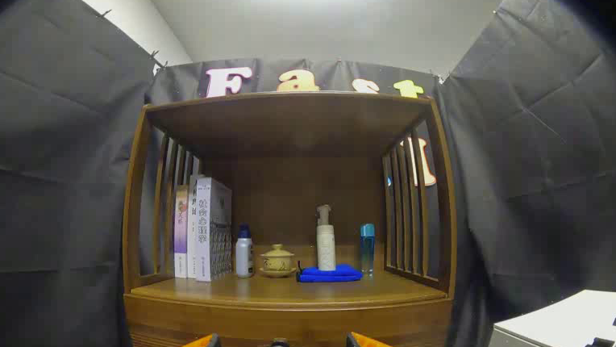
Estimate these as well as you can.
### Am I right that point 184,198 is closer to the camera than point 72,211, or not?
yes

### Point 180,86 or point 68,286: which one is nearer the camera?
point 68,286

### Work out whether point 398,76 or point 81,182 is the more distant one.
point 398,76

